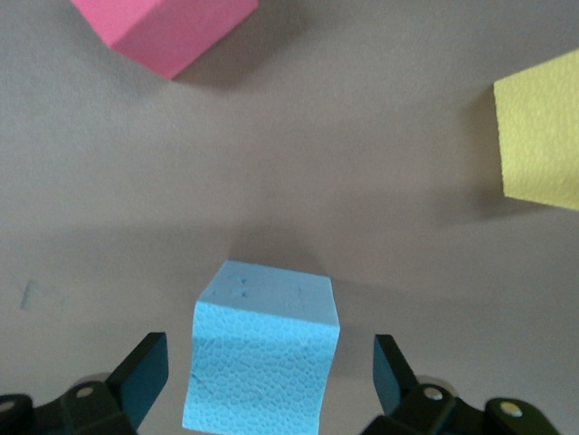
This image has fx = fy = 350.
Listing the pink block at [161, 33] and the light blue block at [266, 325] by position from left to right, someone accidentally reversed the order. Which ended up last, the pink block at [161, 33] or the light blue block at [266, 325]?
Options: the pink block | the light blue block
the pink block
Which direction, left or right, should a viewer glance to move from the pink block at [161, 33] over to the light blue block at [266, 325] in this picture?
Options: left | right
right
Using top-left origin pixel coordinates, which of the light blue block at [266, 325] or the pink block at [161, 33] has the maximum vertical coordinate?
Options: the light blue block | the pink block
the light blue block
